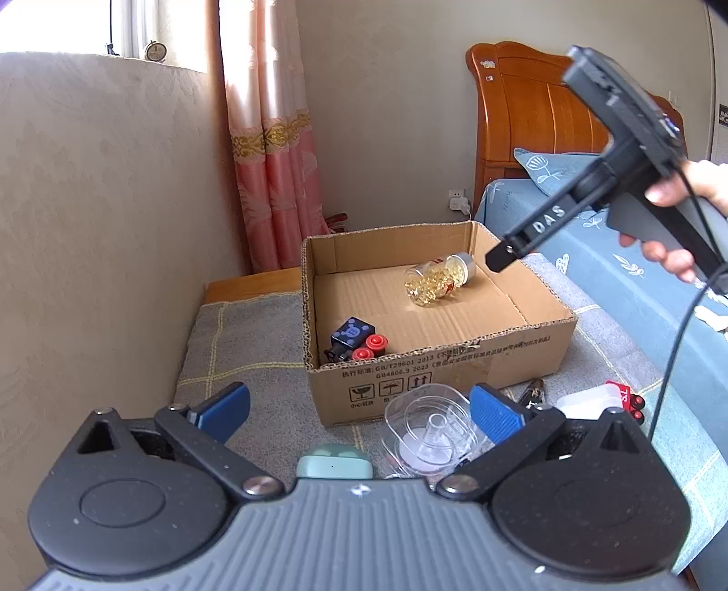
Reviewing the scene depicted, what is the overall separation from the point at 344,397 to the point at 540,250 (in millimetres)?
980

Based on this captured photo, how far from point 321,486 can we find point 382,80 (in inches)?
58.12

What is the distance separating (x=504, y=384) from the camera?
12.03 inches

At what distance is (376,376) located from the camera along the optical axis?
0.261 meters

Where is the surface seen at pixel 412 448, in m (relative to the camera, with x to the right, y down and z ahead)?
(0.038, 0.101, 0.226)

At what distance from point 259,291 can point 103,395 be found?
300mm

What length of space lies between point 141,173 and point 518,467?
0.413 m

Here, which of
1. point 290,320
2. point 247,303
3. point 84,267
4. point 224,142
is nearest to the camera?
point 84,267

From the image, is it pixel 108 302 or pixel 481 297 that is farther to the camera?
pixel 481 297

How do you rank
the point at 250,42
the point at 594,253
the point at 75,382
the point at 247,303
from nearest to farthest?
the point at 75,382 < the point at 247,303 < the point at 250,42 < the point at 594,253

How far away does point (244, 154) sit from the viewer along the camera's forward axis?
641 millimetres

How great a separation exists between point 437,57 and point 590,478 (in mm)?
1560

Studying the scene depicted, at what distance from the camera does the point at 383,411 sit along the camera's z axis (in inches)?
11.51

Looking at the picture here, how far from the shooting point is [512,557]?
0.116 ft

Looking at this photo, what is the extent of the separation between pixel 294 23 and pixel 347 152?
63.2 centimetres

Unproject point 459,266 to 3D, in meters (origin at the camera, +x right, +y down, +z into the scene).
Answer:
(0.123, -0.050, 0.410)

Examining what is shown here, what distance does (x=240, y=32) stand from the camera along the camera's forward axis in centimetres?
48.3

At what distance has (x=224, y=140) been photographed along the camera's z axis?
0.689 metres

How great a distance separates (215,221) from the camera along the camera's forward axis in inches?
23.85

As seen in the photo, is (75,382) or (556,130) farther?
(556,130)

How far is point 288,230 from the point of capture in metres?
0.777

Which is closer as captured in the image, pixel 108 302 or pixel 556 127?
pixel 108 302

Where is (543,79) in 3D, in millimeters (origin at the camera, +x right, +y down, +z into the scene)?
(828, -1021, 1110)
